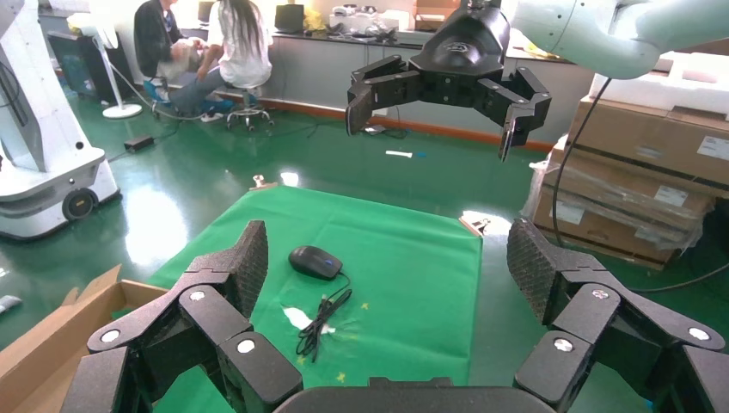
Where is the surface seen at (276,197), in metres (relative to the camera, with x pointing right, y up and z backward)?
(-0.217, 0.033, -0.908)

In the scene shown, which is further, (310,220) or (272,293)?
(310,220)

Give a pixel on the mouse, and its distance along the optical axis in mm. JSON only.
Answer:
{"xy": [315, 261], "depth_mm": 685}

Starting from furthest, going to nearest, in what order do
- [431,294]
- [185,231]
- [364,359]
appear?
[185,231]
[431,294]
[364,359]

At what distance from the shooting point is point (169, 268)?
0.690m

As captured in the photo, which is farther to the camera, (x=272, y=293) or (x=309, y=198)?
(x=309, y=198)

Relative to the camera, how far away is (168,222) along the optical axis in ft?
6.852

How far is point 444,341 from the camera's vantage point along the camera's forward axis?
1.941 feet

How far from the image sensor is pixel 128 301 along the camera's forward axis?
619 mm

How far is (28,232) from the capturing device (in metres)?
1.846

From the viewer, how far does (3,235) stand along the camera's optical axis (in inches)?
72.87

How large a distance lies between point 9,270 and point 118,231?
0.452m

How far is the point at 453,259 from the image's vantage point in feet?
2.458

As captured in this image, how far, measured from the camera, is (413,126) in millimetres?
3115

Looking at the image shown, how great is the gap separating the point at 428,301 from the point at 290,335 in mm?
242

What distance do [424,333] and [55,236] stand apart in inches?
84.92

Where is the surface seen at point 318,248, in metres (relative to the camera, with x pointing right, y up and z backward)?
(-0.090, -0.071, -0.711)

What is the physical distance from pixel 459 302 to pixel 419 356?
13.8cm
